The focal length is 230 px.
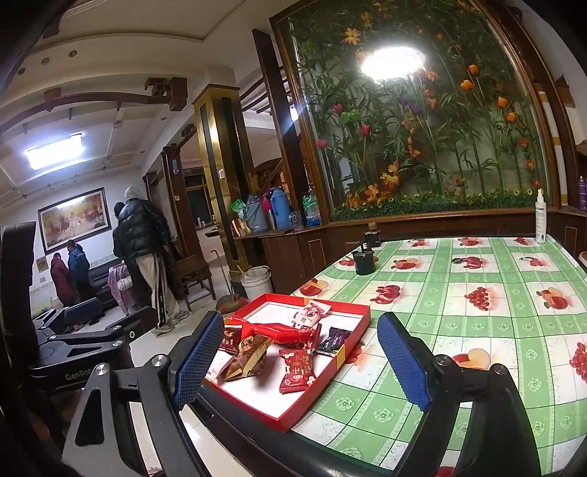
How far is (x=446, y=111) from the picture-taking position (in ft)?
3.294

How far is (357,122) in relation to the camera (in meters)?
1.405

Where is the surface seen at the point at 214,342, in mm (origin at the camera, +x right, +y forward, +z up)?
(-43, 102, -45)

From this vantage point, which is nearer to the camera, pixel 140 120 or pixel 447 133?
pixel 447 133

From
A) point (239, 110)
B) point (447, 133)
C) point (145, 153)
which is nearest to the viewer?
point (447, 133)

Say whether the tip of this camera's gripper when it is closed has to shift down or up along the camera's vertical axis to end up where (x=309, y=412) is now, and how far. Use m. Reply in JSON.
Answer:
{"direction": "down", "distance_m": 0.161}

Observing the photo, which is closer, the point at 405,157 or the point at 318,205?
the point at 405,157

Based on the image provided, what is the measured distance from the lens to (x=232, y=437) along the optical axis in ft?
0.668

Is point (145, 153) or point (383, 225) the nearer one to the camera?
point (383, 225)

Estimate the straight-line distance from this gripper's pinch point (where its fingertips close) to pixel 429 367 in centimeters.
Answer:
7.8

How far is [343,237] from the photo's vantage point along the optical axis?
5.585 feet

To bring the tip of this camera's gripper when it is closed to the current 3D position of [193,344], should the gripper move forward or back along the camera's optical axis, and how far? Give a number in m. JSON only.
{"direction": "back", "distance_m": 0.043}

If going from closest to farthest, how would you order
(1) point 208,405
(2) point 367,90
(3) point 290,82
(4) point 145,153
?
(1) point 208,405 → (2) point 367,90 → (3) point 290,82 → (4) point 145,153

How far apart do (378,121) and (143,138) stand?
410.2 cm

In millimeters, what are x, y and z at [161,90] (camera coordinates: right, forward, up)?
(-1472, 1602, 1737)

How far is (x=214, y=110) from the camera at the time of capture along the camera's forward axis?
202.3 cm

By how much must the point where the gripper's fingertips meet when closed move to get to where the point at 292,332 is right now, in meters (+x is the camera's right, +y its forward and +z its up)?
(-0.012, 0.195, -0.084)

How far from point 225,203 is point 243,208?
0.394 metres

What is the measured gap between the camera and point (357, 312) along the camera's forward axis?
40.1 cm

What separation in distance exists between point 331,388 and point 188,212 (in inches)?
158.99

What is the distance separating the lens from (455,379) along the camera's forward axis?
61 mm

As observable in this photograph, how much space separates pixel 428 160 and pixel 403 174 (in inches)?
8.22

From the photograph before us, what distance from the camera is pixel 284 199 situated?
1921 millimetres

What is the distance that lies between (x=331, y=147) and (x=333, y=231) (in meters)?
0.665

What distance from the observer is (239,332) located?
36.7 cm

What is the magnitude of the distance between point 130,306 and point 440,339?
3.738 m

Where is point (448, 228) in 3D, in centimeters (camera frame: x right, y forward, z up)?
(94.2, 119.9, 15.3)
